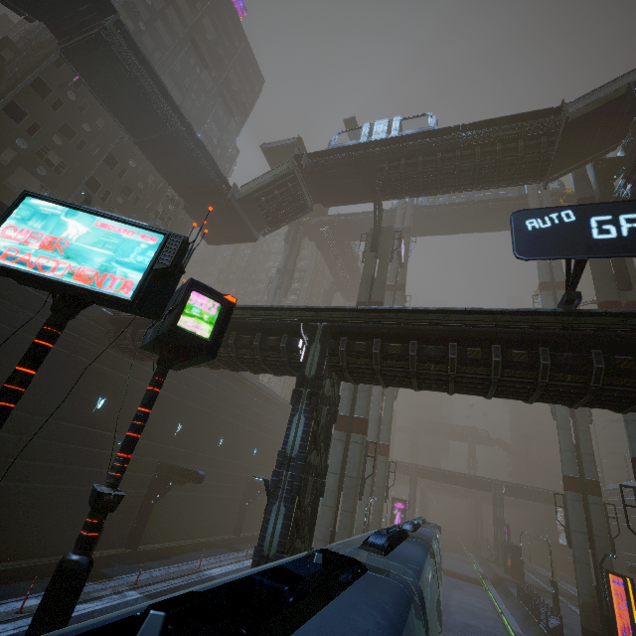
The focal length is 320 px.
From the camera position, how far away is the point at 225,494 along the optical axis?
1109 inches

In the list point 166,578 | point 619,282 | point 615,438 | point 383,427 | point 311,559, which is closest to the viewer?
point 311,559

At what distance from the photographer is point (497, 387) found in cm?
1116

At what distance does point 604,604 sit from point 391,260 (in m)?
27.3

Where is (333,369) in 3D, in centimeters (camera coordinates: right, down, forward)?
(64, 212, 1316)

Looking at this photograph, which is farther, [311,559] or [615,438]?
[615,438]

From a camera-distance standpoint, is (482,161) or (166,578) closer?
(166,578)

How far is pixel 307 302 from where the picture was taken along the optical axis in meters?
67.8

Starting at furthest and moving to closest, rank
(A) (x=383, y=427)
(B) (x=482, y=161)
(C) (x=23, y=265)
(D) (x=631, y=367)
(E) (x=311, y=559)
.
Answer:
(A) (x=383, y=427)
(B) (x=482, y=161)
(D) (x=631, y=367)
(C) (x=23, y=265)
(E) (x=311, y=559)

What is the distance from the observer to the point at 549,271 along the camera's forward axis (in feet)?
107

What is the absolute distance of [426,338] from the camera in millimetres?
11648

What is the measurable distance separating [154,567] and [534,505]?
299 feet

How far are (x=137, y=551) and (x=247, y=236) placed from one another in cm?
2563

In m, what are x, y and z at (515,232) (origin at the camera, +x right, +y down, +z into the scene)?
(6.16, -2.68, 9.93)

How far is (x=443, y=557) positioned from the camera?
5303 centimetres

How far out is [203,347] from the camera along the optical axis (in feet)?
22.2

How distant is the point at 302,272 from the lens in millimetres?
70438

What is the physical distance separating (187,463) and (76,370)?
456 inches

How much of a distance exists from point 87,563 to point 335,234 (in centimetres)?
4959

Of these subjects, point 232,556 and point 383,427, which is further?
point 383,427

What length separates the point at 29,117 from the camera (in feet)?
73.6

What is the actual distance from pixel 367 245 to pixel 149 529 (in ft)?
87.6

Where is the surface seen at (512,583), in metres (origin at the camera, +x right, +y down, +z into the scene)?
(22.87, 31.30, 37.44)
